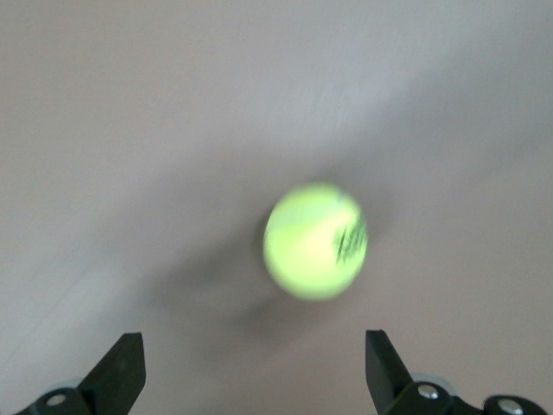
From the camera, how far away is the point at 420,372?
0.303 metres

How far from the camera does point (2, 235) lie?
300 mm

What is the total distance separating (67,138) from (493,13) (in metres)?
0.324

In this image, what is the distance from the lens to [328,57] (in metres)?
0.269

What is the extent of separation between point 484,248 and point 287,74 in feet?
0.652

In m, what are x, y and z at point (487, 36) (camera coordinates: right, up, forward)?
(0.150, 0.122, 0.262)

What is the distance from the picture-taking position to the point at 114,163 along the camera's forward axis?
0.287m

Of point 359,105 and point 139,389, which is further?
point 359,105

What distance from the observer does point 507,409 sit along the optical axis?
0.094m

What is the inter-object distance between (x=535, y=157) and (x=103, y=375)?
30.3 cm

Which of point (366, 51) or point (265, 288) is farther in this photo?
point (265, 288)

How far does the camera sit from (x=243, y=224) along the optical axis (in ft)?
0.950

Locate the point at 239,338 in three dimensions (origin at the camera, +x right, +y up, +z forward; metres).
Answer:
(-0.030, -0.105, 0.304)

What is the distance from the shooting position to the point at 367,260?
29.0cm

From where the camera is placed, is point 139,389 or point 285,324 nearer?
point 139,389

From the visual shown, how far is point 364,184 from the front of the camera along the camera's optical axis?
281mm

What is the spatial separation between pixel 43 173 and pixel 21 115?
0.046 meters
